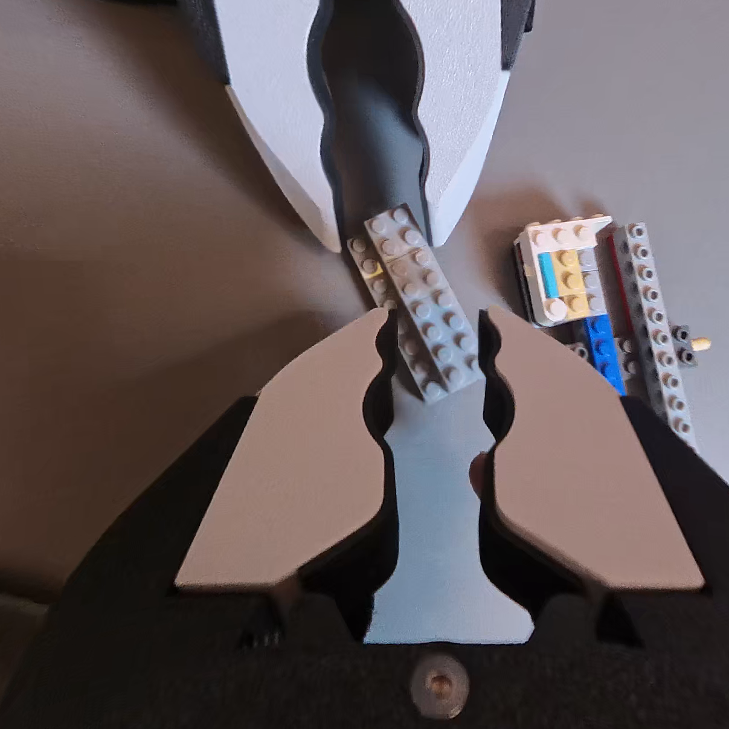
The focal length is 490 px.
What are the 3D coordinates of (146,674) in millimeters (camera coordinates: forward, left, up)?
(60, 23, -34)

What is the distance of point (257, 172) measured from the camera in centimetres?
18.1

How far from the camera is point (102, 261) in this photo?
178 millimetres

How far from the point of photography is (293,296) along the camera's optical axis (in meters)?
0.177

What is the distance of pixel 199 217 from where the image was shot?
18.0 cm

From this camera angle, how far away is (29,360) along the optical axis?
0.577 ft

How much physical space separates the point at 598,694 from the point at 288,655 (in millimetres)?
32

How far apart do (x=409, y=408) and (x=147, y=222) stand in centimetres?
11.1

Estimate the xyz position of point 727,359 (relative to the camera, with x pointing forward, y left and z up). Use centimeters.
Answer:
(17.1, -14.4, 0.2)

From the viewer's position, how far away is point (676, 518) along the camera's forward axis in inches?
2.58

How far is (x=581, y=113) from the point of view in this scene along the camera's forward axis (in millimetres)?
181

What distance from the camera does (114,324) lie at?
177 millimetres

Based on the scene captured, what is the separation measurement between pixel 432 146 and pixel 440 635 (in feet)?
0.512

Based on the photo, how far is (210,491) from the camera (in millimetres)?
81

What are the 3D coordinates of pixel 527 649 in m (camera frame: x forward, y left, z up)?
(0.052, -0.018, -0.031)
